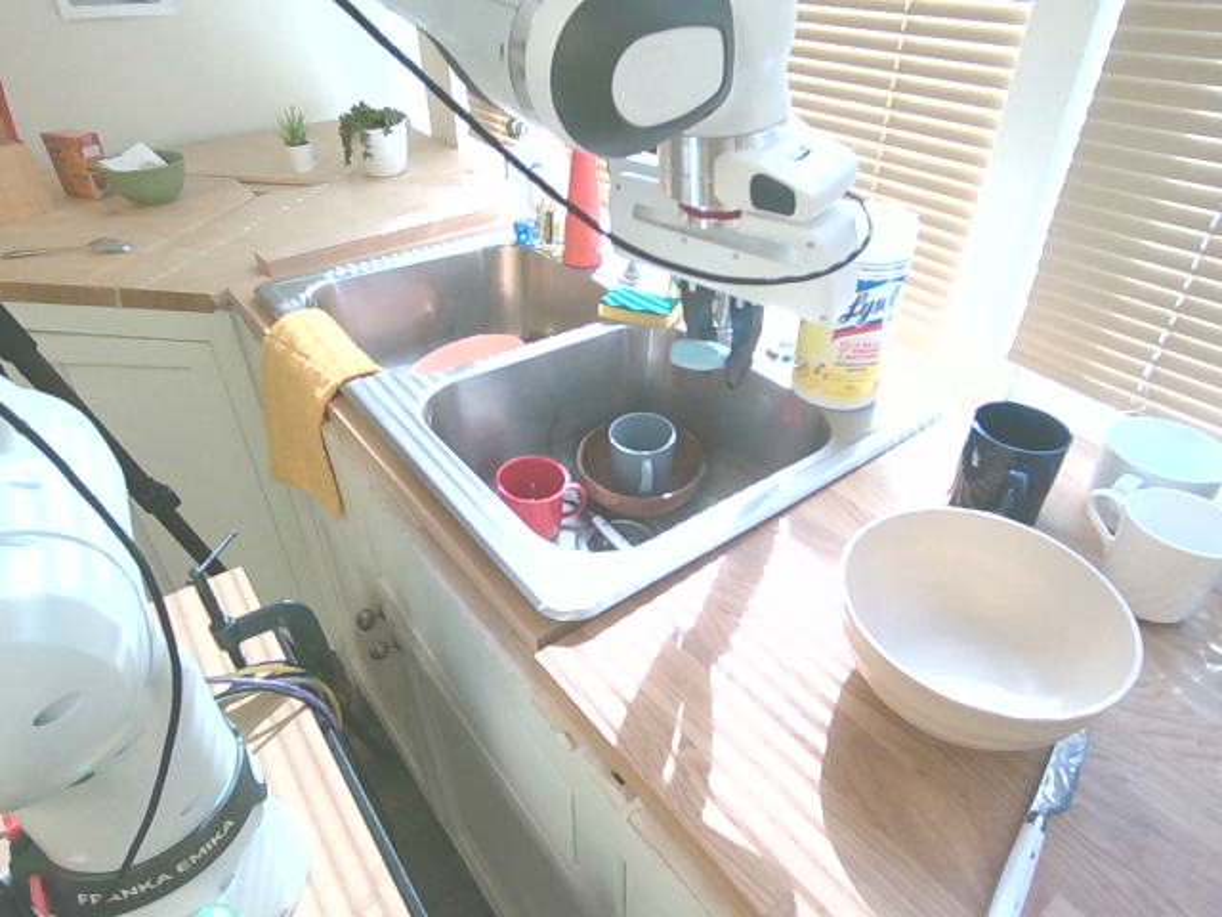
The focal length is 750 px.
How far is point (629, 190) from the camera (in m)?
0.552
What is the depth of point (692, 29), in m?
0.374
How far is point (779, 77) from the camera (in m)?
0.443
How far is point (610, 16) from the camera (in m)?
0.357
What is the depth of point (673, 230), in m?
0.547
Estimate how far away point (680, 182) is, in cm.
48.2
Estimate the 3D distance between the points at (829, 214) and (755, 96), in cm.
8.3
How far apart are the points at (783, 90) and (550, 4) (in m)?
0.156
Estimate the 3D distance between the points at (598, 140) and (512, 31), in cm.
7.1
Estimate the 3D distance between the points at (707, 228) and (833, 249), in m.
0.100
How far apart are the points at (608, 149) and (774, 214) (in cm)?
12.3
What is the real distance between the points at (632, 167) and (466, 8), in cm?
15.6
